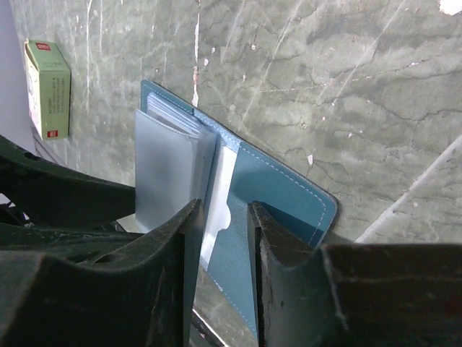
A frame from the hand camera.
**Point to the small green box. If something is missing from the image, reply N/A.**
<50, 87>

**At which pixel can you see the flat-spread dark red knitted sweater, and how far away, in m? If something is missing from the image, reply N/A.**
N/A

